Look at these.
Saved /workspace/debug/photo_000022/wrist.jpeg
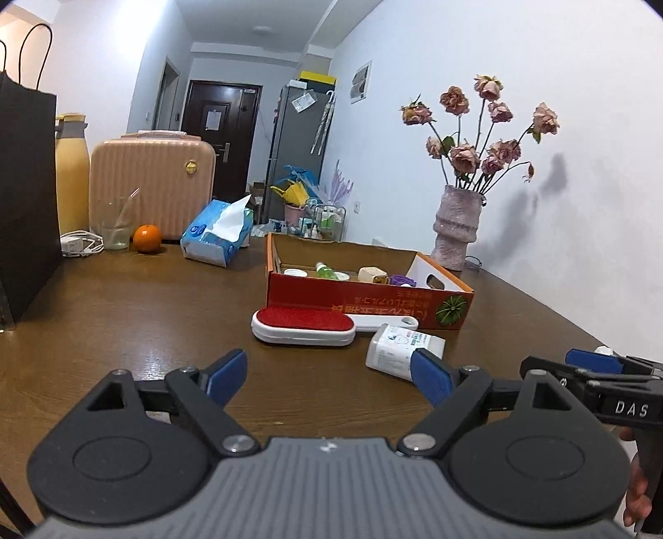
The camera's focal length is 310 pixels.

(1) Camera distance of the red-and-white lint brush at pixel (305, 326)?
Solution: 14 inches
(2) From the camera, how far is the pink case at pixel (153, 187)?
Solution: 23 inches
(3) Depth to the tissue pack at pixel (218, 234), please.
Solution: 21 inches
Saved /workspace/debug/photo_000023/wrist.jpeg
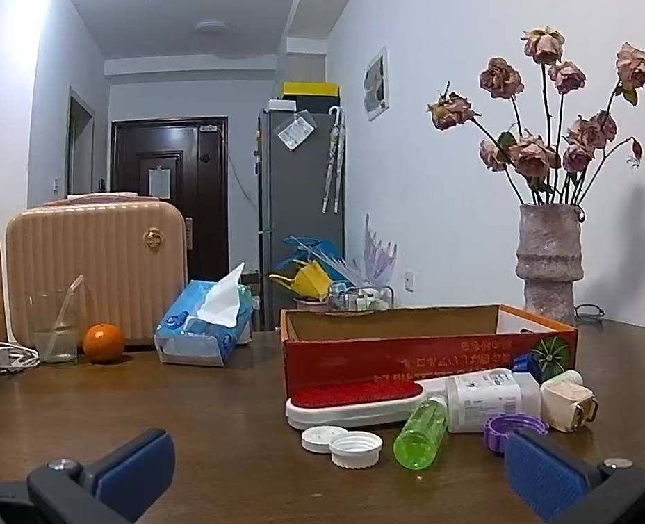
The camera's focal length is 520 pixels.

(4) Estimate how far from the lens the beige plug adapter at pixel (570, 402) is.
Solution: 16 inches
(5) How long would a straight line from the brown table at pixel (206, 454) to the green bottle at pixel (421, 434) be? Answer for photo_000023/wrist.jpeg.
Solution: 7 inches
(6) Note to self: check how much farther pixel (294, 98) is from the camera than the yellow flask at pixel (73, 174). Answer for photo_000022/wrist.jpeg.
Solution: 92 inches
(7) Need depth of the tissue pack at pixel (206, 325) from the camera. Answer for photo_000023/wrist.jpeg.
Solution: 27 inches
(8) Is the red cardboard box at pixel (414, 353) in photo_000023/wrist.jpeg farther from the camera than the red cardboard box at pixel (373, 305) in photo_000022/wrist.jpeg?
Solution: yes
